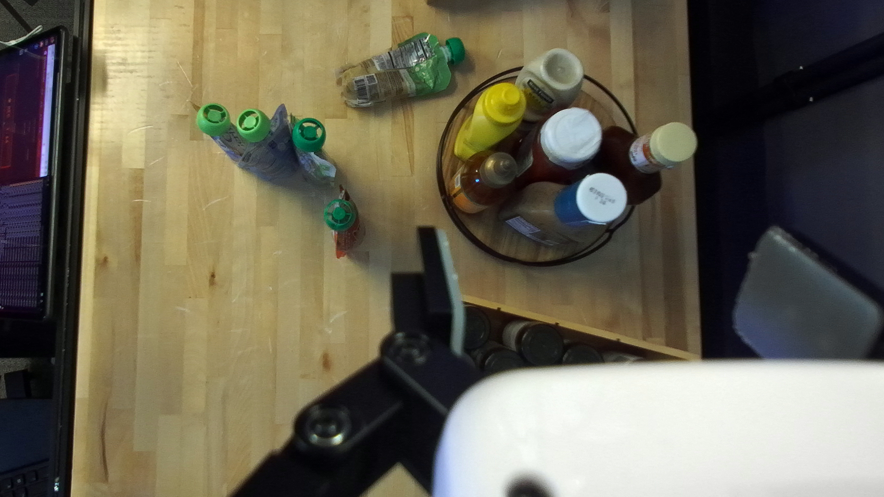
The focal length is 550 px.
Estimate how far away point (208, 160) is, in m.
0.687
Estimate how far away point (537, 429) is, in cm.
8.2
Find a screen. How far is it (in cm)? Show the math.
Pixel: (11, 173)
Edges: (1, 315), (18, 48)
Size in the image = √((18 - 1)² + (315 - 48)²) = 268 px
Real size ≈ 35.0 cm
Distance from the camera = focal length × real size / size in the image = 550 × 35.0 / 268 = 71.8 cm
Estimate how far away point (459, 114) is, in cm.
67.5
